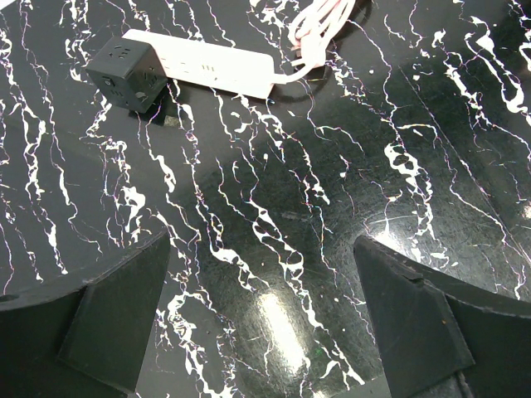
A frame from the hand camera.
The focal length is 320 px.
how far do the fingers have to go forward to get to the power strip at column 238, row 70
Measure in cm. ~26.8 centimeters
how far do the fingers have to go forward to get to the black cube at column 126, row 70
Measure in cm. ~26.0 centimeters
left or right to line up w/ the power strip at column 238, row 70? left
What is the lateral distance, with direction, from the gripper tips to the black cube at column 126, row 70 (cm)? left 15.6 centimeters
